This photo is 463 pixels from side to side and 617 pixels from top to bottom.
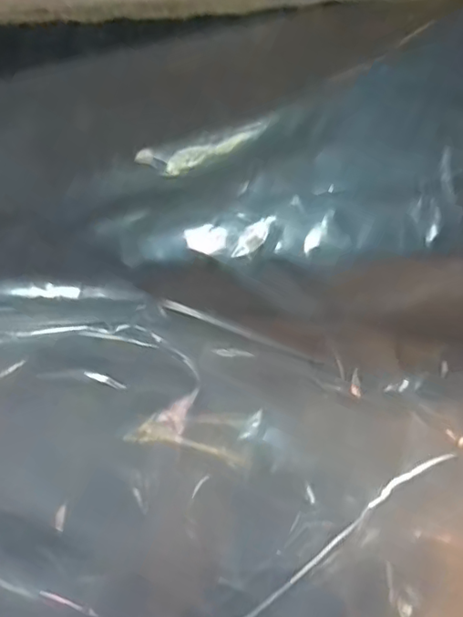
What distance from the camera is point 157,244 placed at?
33.8 cm

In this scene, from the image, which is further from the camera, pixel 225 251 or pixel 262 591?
pixel 262 591

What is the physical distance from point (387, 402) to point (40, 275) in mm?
214

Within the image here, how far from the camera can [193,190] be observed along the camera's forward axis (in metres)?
0.344

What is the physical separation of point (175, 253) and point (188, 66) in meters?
0.137

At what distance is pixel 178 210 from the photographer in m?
0.342

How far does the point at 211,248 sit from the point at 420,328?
127mm

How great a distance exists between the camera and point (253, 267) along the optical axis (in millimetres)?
343

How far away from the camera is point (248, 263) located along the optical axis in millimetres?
342

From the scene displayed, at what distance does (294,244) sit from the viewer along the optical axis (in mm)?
345

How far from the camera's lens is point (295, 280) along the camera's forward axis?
1.148 feet

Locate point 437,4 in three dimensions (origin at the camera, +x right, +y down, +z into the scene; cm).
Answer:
(13.8, -20.5, 38.7)

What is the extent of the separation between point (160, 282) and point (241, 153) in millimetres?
91

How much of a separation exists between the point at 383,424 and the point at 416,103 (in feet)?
0.622

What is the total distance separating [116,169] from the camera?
1.150 ft

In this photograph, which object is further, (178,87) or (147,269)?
(178,87)

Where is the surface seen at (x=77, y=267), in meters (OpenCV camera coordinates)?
(-0.090, -0.024, 0.336)

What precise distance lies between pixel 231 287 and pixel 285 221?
0.166 ft

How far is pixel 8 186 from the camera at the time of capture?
34.3cm

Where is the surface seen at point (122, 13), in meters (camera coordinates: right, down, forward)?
(-0.077, -0.210, 0.397)
